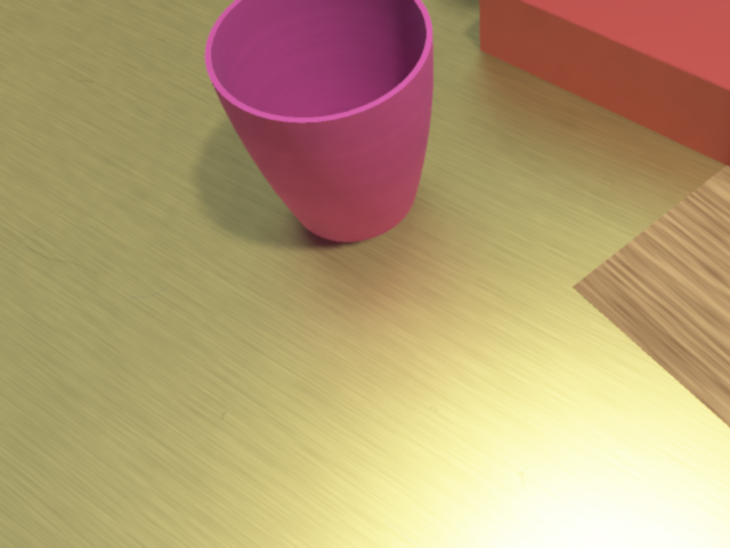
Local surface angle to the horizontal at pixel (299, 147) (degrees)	86°
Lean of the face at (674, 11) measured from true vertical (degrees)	90°
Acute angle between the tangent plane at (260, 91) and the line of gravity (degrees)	8°
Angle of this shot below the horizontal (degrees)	56°
